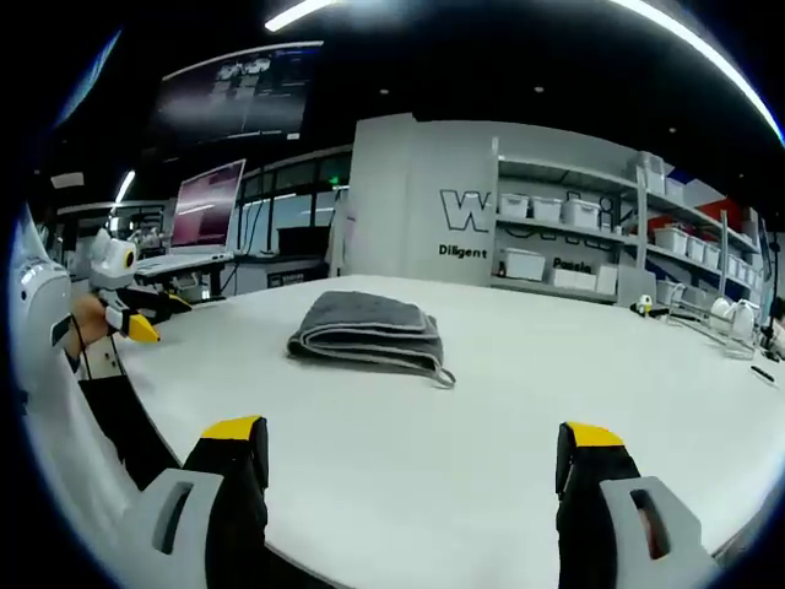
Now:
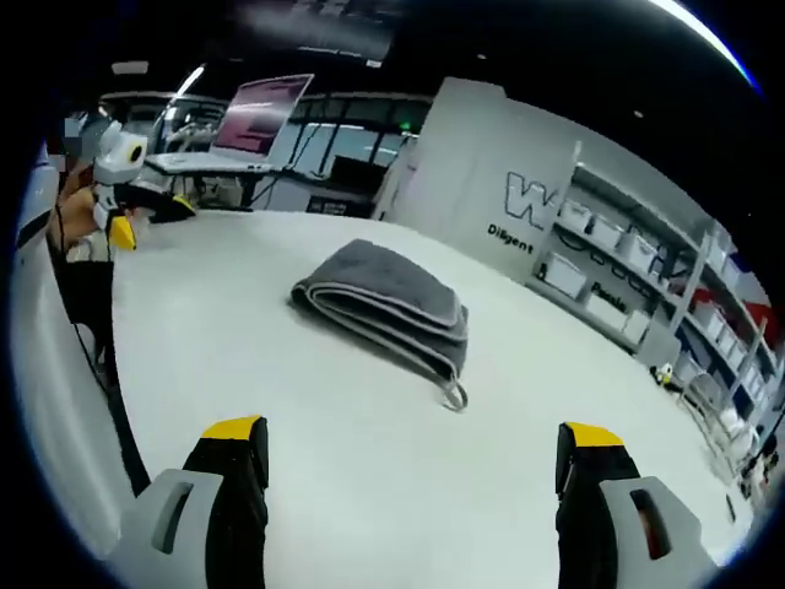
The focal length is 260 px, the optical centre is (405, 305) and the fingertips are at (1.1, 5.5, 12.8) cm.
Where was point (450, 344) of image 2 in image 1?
[426, 342]
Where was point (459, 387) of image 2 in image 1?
[444, 371]
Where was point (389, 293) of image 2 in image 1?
[365, 320]
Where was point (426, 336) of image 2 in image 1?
[404, 343]
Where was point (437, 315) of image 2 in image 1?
[408, 325]
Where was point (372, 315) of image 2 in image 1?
[357, 341]
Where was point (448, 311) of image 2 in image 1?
[416, 320]
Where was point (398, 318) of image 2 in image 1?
[377, 336]
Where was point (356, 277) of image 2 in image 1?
[335, 317]
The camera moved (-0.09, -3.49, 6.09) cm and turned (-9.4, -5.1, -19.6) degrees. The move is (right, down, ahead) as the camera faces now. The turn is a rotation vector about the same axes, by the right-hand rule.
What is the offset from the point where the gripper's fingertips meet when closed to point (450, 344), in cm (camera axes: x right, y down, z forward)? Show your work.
Match in image 1: (426, 342)
Lens distortion: small
Corrected for the turn = (426, 342) rotated by (9.4, 5.1, 19.6) degrees = (442, 309)
Disparity in y = 309 - 344 = -35 px
Pixels from centre = 309 - 305 = 4 px
Depth = (focal length * move down - pixels from centre * move ahead) / disparity = (260 * (-3.49) - 4 * 6.09) / (-35) = (-907.4 - 24.36) / (-35) = -931.76 / (-35) = 26.6 cm
Right of the camera = (x - centre x) * depth / focal length = (450 - 405) * 26.6 / 260 = 4.6 cm
Down from the camera = (y - centre y) * depth / focal length = (344 - 305) * 26.6 / 260 = 4.0 cm
From the fingertips = (right, down, depth) - fingertips = (4.6, 4.0, 26.6) - (1.1, 5.5, 12.8) = (3.5, -1.5, 13.8) cm
Between the fingers? no
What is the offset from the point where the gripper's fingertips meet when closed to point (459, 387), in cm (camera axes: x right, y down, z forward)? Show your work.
Match in image 1: (444, 371)
Lens distortion: small
Corrected for the turn = (444, 371) rotated by (9.4, 5.1, 19.6) degrees = (449, 341)
Disparity in y = 341 - 387 = -46 px
Pixels from centre = 341 - 305 = 36 px
Depth = (focal length * move down - pixels from centre * move ahead) / disparity = (260 * (-3.49) - 36 * 6.09) / (-46) = (-907.4 - 219.24) / (-46) = -1126.64 / (-46) = 24.5 cm
Right of the camera ≈ 5.3 cm
Down from the camera ≈ 8.1 cm
From the fingertips = (right, down, depth) - fingertips = (5.3, 8.1, 24.5) - (1.1, 5.5, 12.8) = (4.2, 2.6, 11.7) cm
Between the fingers? no
